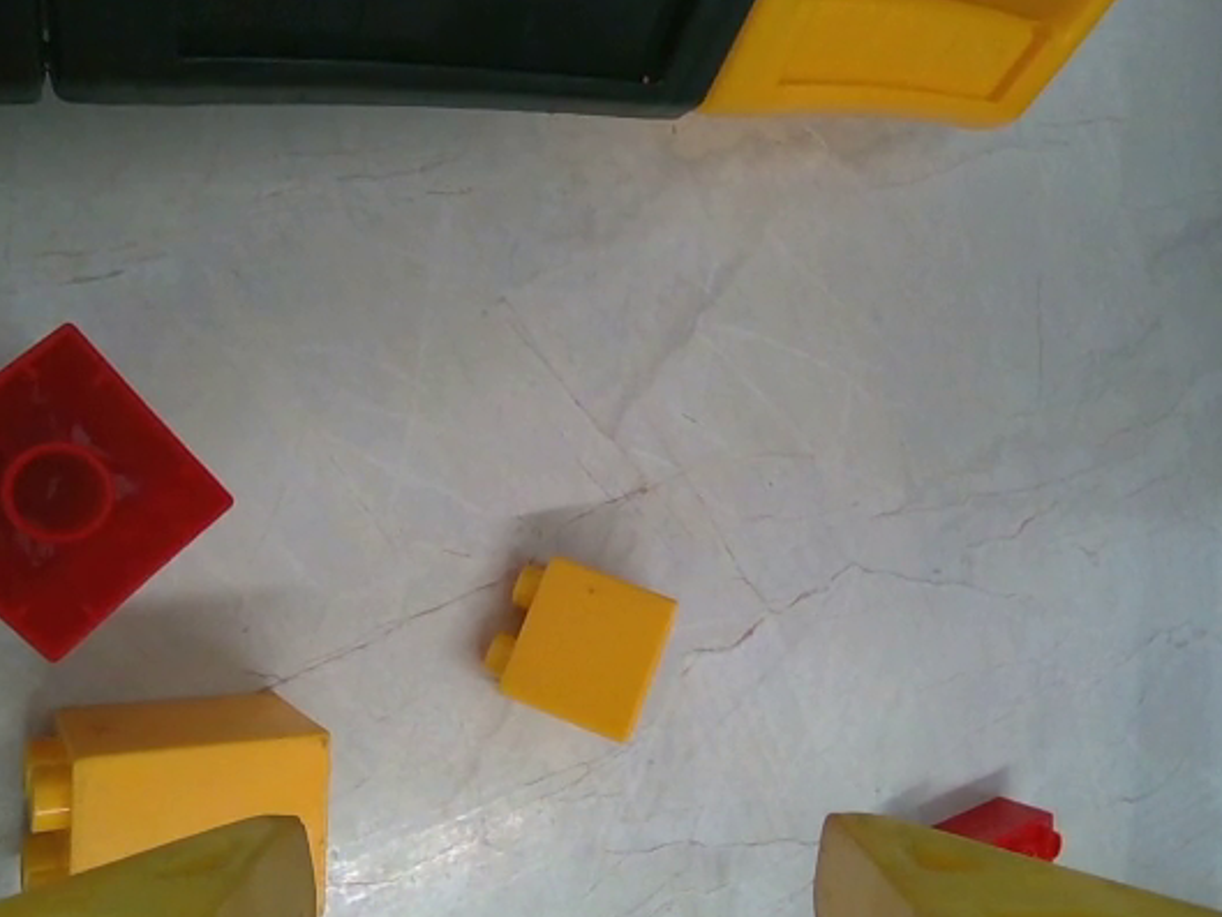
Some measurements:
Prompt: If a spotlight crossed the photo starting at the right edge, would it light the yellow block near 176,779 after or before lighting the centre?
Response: After

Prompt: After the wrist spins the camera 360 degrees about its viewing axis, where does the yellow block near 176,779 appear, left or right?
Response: Left

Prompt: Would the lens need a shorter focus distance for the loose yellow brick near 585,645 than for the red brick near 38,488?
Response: No

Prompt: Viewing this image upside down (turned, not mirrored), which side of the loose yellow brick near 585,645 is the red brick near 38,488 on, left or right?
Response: Right

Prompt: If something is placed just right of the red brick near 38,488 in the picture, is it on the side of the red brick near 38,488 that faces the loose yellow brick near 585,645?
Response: Yes

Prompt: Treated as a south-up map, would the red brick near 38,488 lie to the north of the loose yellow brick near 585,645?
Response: No

